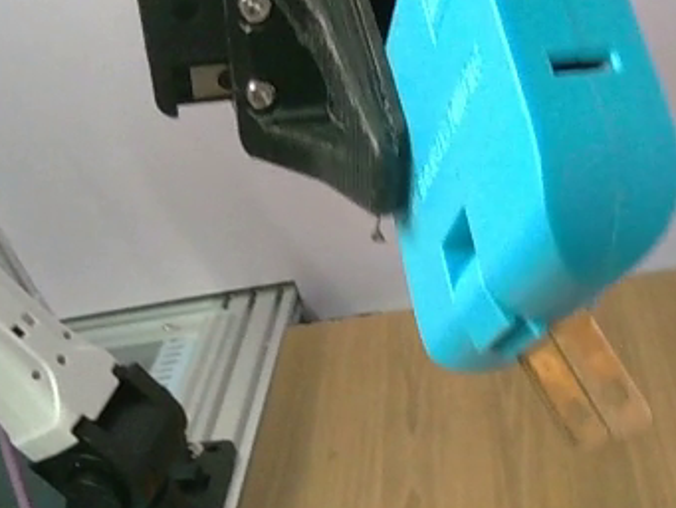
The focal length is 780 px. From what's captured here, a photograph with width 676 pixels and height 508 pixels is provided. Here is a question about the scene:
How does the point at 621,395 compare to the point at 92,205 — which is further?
the point at 92,205

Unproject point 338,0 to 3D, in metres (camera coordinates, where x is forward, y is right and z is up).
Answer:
(0.142, 0.000, 0.045)

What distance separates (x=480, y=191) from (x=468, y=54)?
1.7 cm

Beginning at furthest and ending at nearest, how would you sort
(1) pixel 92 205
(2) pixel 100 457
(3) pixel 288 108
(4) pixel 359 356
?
1. (1) pixel 92 205
2. (4) pixel 359 356
3. (2) pixel 100 457
4. (3) pixel 288 108

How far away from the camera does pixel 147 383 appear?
49.7 centimetres

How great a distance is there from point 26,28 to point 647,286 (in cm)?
58.0

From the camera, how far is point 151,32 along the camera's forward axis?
19.0cm

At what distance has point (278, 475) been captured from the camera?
0.59 metres

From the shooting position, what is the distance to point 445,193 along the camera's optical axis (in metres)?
0.11

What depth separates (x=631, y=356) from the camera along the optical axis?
58.9 cm

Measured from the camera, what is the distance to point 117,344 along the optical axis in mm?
801

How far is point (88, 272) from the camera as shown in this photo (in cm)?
82.8

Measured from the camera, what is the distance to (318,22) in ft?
0.46

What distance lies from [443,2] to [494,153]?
0.03 meters

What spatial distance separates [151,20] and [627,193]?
0.457 feet

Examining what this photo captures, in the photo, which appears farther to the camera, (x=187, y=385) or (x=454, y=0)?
(x=187, y=385)

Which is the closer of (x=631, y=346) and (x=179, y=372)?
(x=631, y=346)

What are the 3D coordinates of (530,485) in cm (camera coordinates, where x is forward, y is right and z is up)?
(51.6, 13.0, -15.6)

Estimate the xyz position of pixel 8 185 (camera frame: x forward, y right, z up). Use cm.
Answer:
(78.1, -32.8, 6.8)

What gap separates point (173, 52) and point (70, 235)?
2.146ft

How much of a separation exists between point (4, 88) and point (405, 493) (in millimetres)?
511

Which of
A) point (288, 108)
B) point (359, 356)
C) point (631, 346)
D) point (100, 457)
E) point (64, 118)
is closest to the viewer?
point (288, 108)

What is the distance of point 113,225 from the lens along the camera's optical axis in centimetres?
79.0
